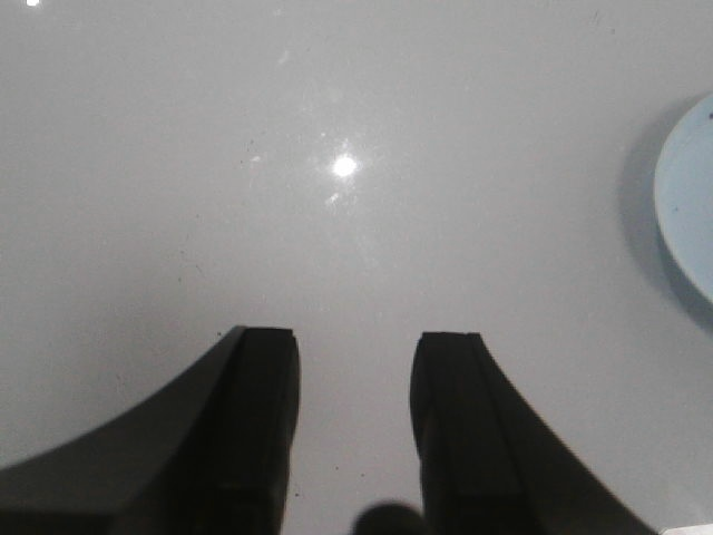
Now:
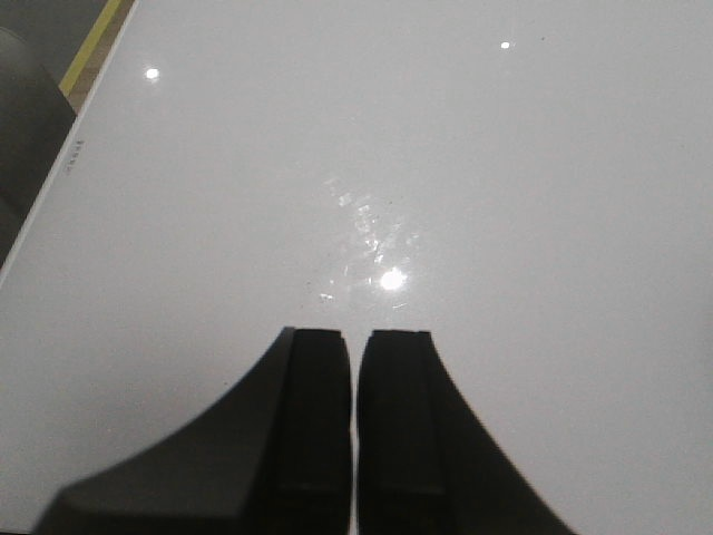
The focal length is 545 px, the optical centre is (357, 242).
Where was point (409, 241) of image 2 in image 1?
[274, 180]
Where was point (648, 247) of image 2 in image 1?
[518, 128]
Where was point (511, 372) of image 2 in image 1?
[397, 298]
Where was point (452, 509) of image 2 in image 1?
on the gripper
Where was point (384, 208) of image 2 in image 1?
[242, 149]
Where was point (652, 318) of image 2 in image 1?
[527, 205]
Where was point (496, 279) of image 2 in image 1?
[369, 201]
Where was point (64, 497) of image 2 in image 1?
on the gripper
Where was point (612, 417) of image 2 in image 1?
[497, 319]
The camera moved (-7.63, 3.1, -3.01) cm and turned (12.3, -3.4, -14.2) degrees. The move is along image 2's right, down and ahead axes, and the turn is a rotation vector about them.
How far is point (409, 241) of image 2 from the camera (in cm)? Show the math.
Match in image 1: (274, 180)
Lens distortion: small
With the camera's turn undone = (274, 180) rotated by (-12.3, 3.4, 14.2) degrees = (310, 282)
Parallax in x = 310 − 409 = -99 px
Pixels from centre = 310 − 357 = -47 px
Depth = (focal length × move right − pixels from centre × move ahead) / parallax = (545 × (-7.63) − (-47) × (-3.01)) / (-99) = (-4158.35 − 141.47) / (-99) = -4299.82 / (-99) = 43.4 cm
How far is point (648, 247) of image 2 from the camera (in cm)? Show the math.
Match in image 1: (518, 128)
Lens distortion: small
With the camera's turn undone = (518, 128) rotated by (-12.3, 3.4, 14.2) degrees = (560, 291)
Parallax in x = 560 − 648 = -88 px
Pixels from centre = 560 − 357 = 203 px
Depth = (focal length × move right − pixels from centre × move ahead) / parallax = (545 × (-7.63) − 203 × (-3.01)) / (-88) = (-4158.35 − (-611.03)) / (-88) = -3547.32 / (-88) = 40.3 cm
